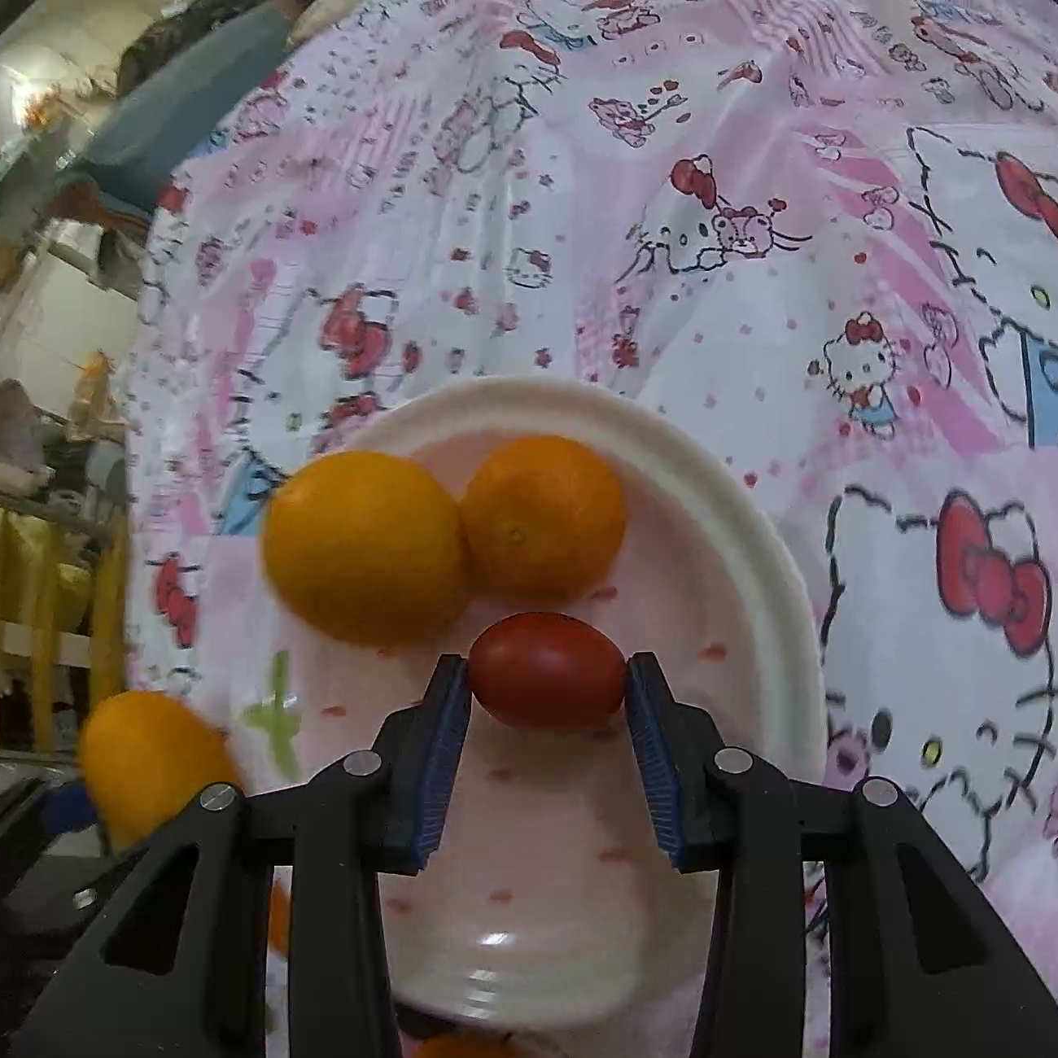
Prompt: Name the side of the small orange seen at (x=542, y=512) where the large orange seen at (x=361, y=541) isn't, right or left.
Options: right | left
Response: right

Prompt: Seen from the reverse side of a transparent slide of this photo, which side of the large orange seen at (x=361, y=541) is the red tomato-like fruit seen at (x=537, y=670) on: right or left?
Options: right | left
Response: left

